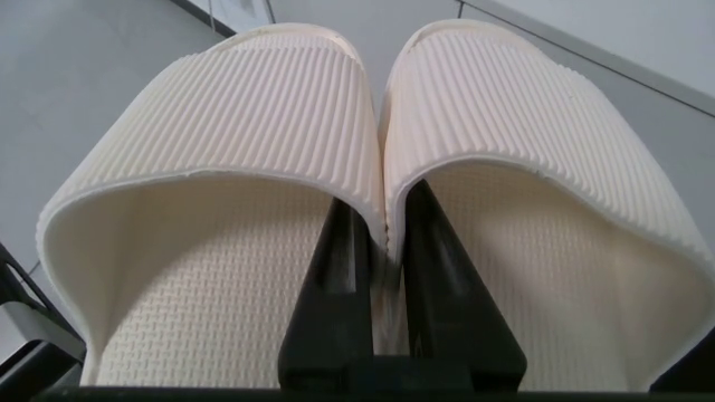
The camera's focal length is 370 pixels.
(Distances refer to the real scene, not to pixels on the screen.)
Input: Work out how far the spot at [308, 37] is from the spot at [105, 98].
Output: 1.49 metres
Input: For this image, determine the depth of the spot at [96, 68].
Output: 1.40 metres
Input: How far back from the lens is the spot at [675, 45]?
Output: 0.24 metres
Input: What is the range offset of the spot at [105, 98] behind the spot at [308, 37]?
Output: 1.16 metres
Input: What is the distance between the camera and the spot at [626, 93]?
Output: 0.25 metres
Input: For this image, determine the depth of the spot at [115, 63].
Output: 1.40 metres
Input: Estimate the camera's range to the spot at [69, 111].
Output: 1.34 metres
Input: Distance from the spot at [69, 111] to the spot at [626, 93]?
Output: 1.67 metres
